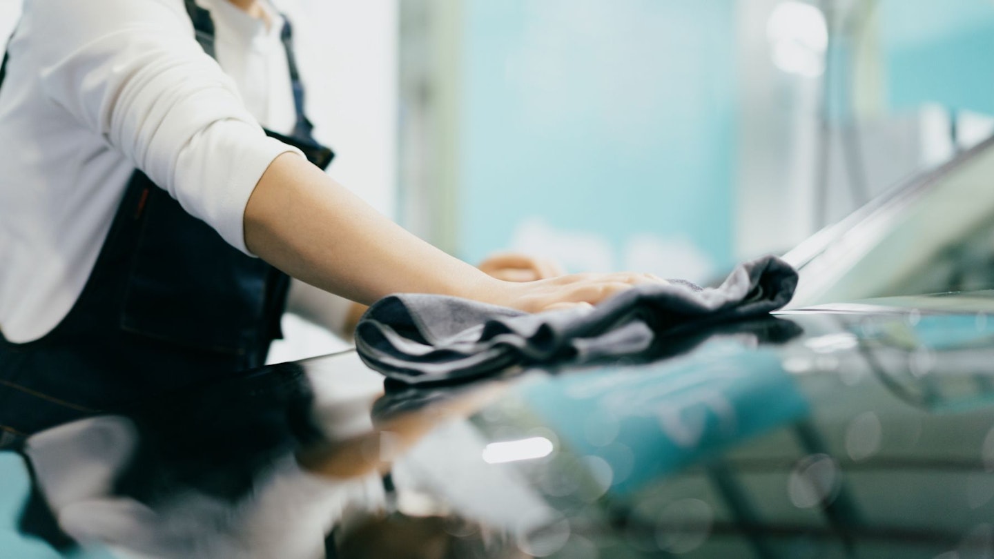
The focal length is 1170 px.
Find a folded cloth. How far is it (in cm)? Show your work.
Location: (553, 334)
Edges: (359, 352), (791, 292)
Size in the image = sqrt((791 - 359)^2 + (352 - 292)^2) = 436 px
Actual size: about 36.0 cm
Distance = focal length * actual size / size in the image = 1170 * 36.0 / 436 = 96.6 cm
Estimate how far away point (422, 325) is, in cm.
97.6
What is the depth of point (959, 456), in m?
0.774
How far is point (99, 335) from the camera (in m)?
1.309
